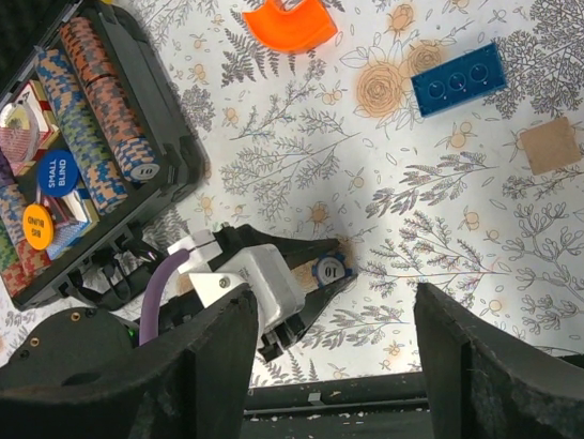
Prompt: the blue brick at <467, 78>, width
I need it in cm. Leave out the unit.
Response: 3.2

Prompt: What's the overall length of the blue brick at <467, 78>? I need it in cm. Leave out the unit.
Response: 6.3

